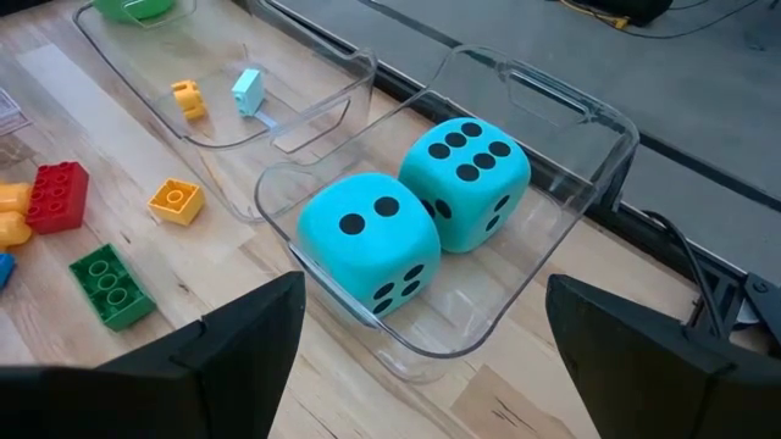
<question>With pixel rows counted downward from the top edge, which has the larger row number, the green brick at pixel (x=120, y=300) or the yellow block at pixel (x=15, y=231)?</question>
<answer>the green brick</answer>
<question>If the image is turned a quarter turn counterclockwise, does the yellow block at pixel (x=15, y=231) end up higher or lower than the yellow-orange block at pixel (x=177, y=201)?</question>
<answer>lower</answer>
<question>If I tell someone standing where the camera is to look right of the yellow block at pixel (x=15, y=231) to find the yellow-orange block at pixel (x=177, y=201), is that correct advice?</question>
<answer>yes</answer>
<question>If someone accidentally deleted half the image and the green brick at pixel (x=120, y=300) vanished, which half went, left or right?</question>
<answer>left</answer>
